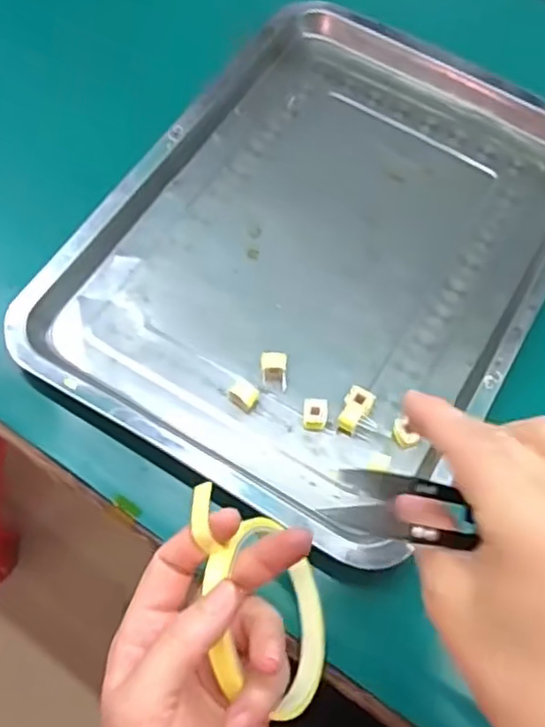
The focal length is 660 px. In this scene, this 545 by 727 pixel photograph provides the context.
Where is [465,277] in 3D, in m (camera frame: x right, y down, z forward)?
(0.135, -0.060, 0.465)

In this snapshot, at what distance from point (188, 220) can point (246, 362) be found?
4.74 inches

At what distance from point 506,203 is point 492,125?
7.8 centimetres

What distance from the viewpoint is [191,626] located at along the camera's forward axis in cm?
26.1

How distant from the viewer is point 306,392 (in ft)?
1.404

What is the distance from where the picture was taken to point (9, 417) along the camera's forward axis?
417 millimetres

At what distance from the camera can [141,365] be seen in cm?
43.3

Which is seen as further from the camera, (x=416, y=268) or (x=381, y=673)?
(x=416, y=268)

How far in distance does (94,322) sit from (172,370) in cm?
6.5

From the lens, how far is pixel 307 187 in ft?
1.633

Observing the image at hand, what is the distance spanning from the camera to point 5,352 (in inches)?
16.96

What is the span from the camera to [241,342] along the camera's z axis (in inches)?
17.47

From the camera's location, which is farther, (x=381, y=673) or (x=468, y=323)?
(x=468, y=323)

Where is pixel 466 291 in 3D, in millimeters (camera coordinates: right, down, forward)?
(134, -49, 459)

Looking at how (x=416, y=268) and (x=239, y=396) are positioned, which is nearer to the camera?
(x=239, y=396)

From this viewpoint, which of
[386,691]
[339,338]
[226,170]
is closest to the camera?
[386,691]

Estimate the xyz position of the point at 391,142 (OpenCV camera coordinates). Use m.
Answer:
(0.092, -0.171, 0.516)

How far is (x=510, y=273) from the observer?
1.517 feet

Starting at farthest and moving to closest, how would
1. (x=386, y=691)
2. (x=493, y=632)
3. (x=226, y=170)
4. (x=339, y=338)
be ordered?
(x=226, y=170)
(x=339, y=338)
(x=386, y=691)
(x=493, y=632)

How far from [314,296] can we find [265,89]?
0.187 metres

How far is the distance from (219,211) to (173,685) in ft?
1.088

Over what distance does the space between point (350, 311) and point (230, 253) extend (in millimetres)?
95

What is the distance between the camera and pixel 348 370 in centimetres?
43.6
